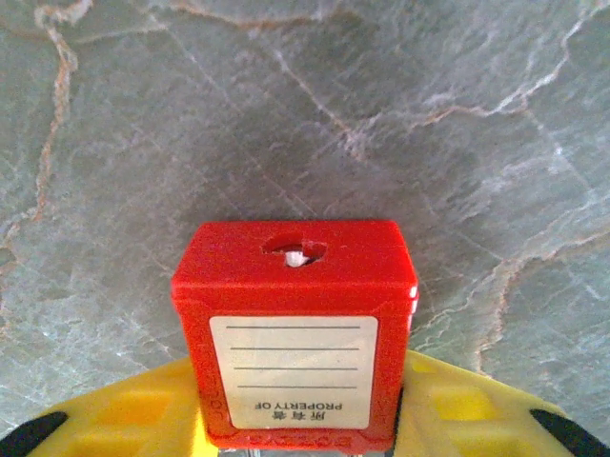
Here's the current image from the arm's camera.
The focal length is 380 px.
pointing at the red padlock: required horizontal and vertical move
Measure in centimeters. Roughly 0.2 cm left and 3.4 cm up.
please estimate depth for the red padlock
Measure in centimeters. I'd say 6.0 cm.
